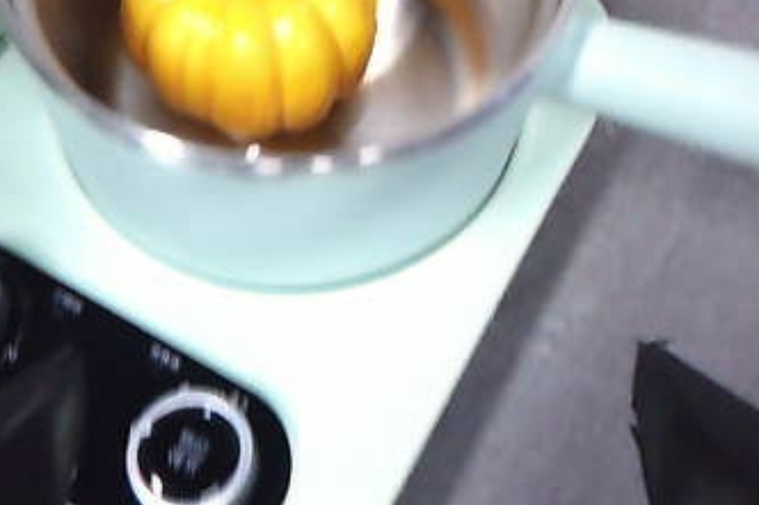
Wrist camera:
If you crop this photo from the bottom edge upward, is the steamer at (348, 213) the last of the two to be cut away, compared with the yellow-orange pumpkin at (250, 5)?
No.
With y measured upward from the image's bottom edge, which of the steamer at (348, 213) or the yellow-orange pumpkin at (250, 5) comes first when sorting by y descending?
The yellow-orange pumpkin.
